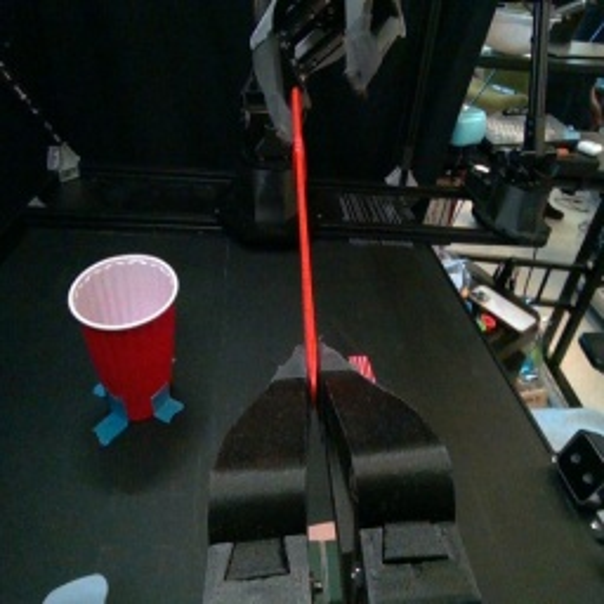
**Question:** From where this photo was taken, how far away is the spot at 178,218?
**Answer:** 27.3 inches

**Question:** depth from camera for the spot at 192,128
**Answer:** 33.6 inches

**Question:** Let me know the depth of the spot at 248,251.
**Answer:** 25.8 inches

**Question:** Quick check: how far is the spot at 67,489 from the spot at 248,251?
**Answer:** 15.4 inches

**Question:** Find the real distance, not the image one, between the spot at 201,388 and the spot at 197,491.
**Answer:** 4.2 inches

